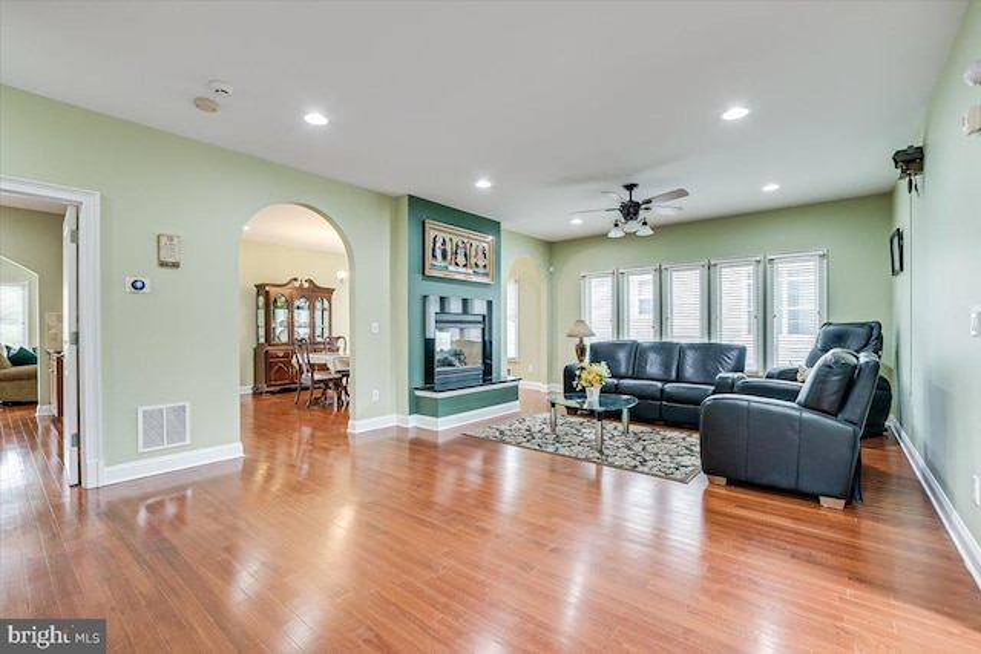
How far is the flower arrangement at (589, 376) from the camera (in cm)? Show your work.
Endpoints: (574, 376), (610, 376)
Physical span ≈ 36.4 cm
Span in pixels = 610 − 574 = 36 px
Focal length ≈ 460 px
Distance from the camera = focal length × physical span / span in pixels = 460 × 36.4 / 36 = 465.1 cm
